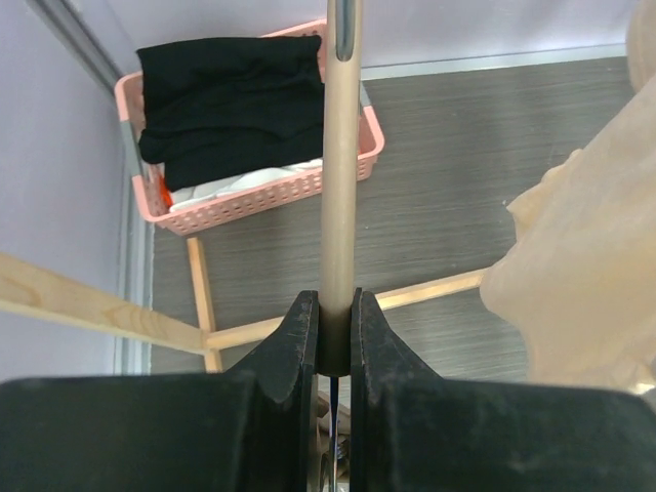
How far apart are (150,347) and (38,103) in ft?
0.998

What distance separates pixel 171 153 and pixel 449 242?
37.3 centimetres

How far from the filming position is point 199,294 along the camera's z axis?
54.6 cm

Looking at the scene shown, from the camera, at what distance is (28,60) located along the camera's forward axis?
47.6cm

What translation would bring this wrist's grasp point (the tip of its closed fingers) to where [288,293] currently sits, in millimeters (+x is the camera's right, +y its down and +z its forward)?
(-50, 41, 411)

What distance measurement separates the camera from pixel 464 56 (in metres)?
0.658

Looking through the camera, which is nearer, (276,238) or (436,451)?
(436,451)

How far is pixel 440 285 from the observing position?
1.754 feet

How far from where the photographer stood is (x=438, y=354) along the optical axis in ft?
1.737

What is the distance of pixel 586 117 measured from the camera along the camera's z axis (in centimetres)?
61.7

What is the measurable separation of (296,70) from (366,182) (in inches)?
6.72

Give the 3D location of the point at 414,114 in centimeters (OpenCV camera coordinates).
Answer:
(12.4, -18.8, 63.1)

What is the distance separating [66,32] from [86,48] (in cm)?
3.2

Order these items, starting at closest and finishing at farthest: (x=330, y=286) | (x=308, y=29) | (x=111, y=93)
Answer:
(x=330, y=286), (x=308, y=29), (x=111, y=93)

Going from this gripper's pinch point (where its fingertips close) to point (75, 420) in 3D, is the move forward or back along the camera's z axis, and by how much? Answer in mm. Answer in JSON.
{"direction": "back", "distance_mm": 117}

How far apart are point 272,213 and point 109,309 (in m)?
0.313

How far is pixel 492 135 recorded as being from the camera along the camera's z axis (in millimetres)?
615

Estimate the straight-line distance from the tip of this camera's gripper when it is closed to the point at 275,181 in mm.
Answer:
395

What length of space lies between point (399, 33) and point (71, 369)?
1.930 ft

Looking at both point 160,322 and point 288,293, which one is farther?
point 288,293

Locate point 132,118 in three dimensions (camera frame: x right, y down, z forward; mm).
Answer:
(-244, -160, 557)

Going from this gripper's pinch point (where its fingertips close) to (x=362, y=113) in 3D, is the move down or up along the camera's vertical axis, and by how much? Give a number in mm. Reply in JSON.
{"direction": "up", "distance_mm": 181}

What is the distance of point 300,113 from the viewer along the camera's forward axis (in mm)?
564

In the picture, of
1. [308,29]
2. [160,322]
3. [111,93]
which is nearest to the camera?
[160,322]

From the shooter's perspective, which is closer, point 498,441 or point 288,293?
point 498,441

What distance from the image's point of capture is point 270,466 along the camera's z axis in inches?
1.74

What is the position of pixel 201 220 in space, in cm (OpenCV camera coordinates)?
(-15.8, -3.1, 55.7)
